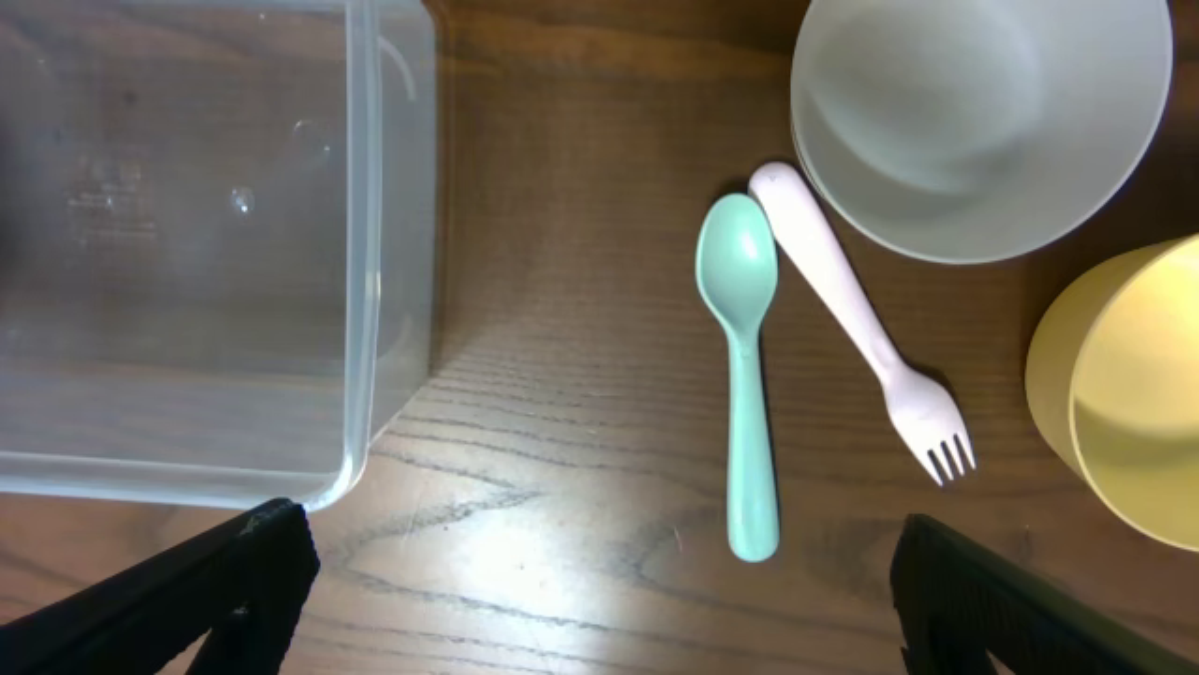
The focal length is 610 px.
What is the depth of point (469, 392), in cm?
27.3
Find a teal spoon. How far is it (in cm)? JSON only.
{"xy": [744, 377], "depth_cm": 26.2}
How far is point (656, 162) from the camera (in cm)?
25.2
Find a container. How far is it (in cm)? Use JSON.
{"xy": [403, 246], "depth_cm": 26.1}
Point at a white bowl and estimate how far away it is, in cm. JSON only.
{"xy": [975, 113], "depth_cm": 24.0}
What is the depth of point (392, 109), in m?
0.25
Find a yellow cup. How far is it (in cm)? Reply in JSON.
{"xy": [1124, 396], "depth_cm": 25.2}
